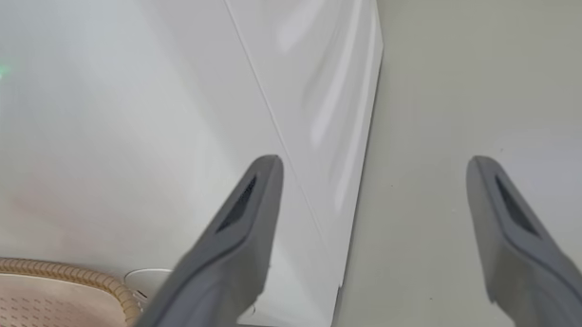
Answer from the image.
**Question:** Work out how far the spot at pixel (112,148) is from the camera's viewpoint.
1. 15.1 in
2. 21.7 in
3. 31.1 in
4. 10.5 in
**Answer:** 4.

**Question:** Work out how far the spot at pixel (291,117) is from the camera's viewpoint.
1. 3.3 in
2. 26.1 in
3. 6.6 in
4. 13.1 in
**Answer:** 4.

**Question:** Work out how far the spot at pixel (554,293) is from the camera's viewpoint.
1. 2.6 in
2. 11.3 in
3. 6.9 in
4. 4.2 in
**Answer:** 1.

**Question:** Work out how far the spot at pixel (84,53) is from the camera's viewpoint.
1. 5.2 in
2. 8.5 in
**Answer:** 2.

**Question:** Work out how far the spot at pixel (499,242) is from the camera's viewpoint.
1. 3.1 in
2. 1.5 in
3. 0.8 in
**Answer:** 1.

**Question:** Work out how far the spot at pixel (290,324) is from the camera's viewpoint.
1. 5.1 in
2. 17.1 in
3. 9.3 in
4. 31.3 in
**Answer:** 2.

